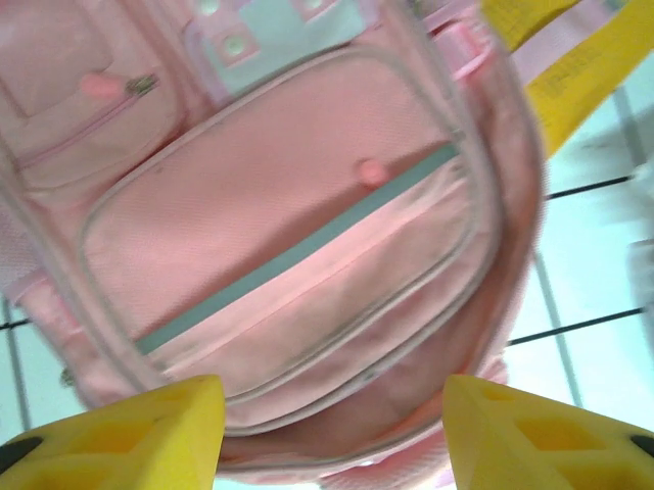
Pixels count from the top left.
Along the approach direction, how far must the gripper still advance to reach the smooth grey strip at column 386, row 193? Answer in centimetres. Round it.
Around 14 centimetres
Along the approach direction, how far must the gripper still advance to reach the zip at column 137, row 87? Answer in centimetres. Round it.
Around 20 centimetres
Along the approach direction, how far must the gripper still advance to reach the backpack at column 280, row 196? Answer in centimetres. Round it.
Around 15 centimetres
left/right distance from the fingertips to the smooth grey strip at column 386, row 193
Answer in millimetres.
Right 31 millimetres
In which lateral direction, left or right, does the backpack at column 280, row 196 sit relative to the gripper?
Left
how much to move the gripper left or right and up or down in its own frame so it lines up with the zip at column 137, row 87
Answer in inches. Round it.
Left 5 inches, up 2 inches
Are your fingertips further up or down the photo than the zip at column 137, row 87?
Down
